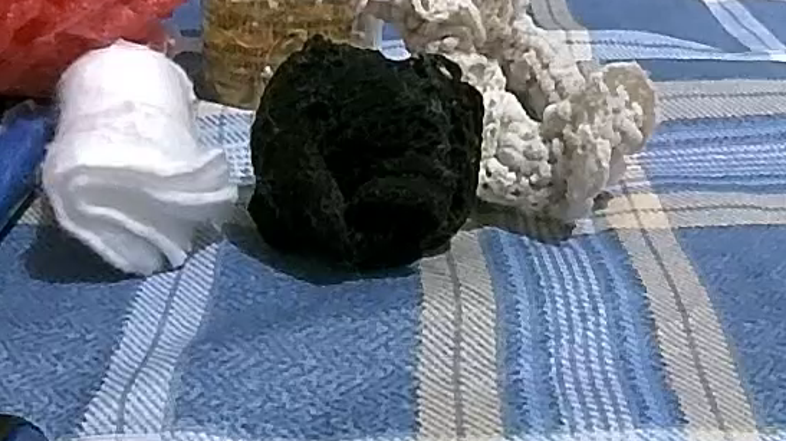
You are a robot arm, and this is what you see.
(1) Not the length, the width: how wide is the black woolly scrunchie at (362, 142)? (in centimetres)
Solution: 3.8 centimetres.
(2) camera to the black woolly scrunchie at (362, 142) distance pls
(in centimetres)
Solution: 14.4 centimetres.
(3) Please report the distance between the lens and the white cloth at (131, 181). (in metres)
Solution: 0.140 metres.
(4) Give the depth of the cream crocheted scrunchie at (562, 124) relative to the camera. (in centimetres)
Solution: 15.7 centimetres.
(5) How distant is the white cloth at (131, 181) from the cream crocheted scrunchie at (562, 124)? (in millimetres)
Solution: 75 millimetres.
